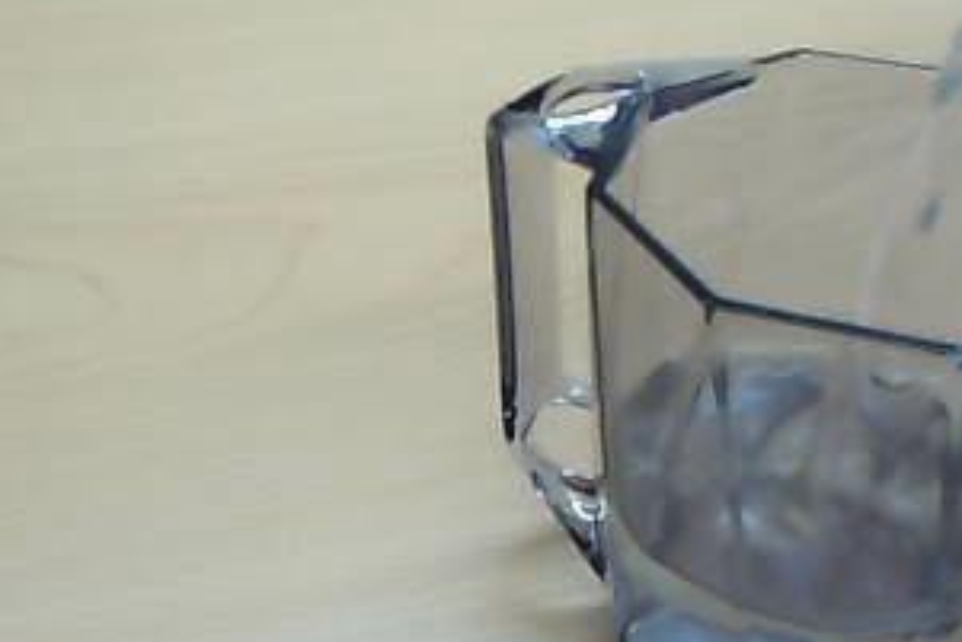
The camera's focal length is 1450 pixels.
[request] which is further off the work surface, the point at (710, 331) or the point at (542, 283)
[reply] point at (710, 331)
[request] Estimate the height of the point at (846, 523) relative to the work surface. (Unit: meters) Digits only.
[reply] 0.068
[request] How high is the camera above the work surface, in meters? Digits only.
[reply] 0.217
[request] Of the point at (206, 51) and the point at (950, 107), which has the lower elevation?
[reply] point at (206, 51)
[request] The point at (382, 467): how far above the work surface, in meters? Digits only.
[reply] 0.000
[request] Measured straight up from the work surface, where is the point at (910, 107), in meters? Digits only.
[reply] 0.098
